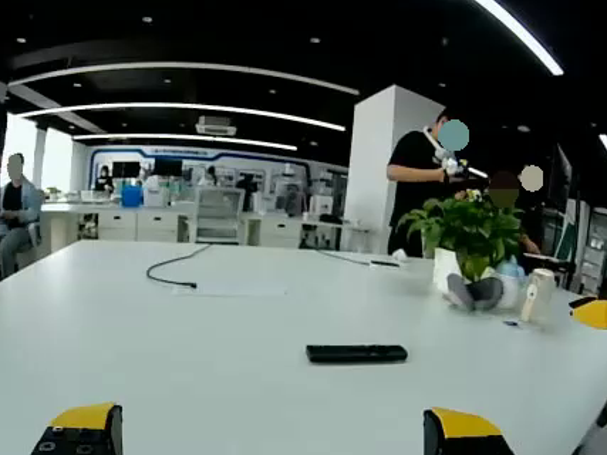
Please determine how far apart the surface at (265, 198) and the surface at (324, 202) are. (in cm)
71 cm
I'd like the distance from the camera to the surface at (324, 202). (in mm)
3581 mm
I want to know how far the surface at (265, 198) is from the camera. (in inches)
139 in
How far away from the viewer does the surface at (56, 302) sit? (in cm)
40 cm
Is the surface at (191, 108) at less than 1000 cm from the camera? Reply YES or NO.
YES
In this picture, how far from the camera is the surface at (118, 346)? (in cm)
32 cm
